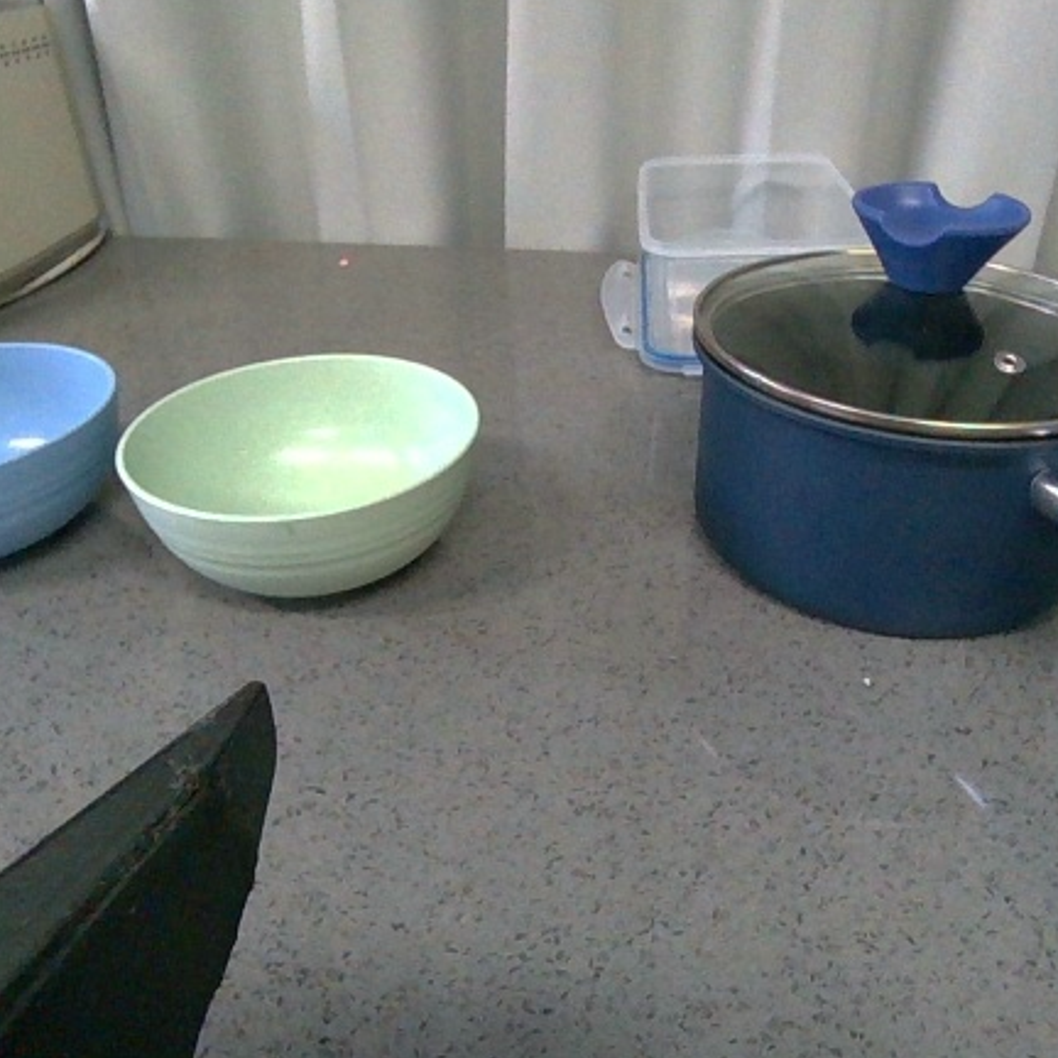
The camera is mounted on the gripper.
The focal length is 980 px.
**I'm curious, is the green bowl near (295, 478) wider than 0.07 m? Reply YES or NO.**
YES

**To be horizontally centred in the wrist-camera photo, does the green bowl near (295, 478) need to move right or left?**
right

